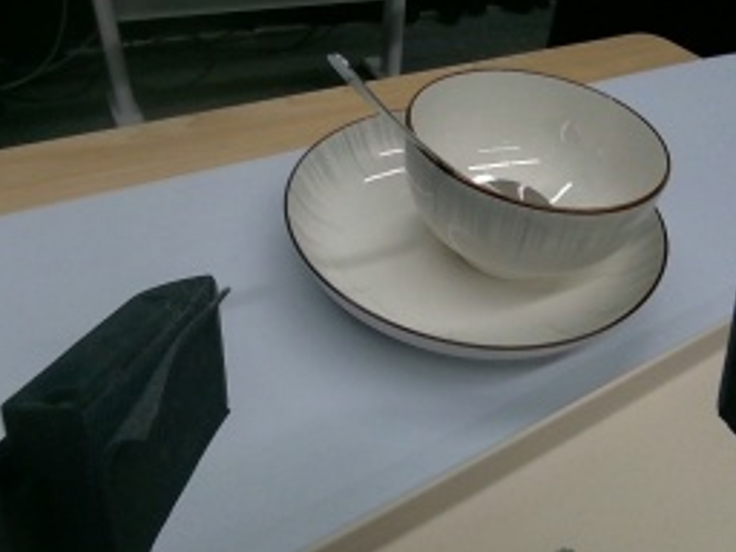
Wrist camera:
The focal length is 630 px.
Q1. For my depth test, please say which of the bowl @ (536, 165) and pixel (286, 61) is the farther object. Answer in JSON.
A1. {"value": "pixel (286, 61)"}

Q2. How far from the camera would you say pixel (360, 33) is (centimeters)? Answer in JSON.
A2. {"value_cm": 212.2}

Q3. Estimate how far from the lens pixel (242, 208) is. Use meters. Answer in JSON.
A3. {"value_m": 0.336}

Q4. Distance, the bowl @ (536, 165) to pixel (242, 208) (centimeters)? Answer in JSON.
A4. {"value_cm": 15.4}

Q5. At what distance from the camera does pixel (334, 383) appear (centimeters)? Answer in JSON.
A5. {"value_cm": 25.7}

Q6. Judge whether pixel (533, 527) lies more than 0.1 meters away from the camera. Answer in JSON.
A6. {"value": true}

